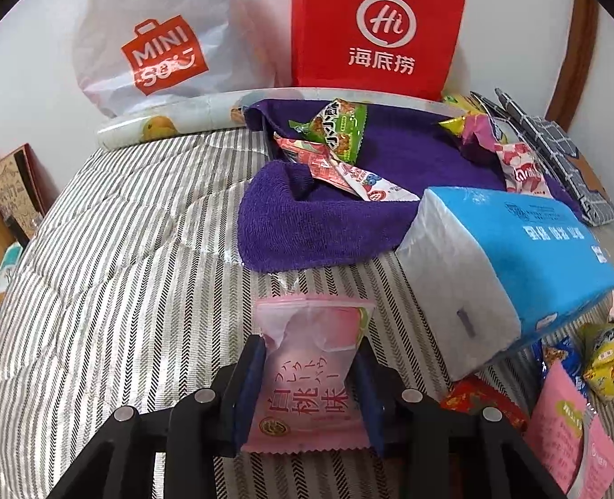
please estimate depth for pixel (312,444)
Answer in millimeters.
89 millimeters
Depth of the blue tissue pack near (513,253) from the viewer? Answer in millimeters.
94 millimeters
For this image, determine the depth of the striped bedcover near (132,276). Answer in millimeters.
147 millimeters
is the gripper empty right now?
No, it's holding something.
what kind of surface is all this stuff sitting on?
It's on a quilted cover with thin dark and light stripes, like a bedspread.
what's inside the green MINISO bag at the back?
That bag is whitish, not green, and I can't see what's inside.
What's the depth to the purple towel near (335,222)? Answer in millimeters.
141 millimeters
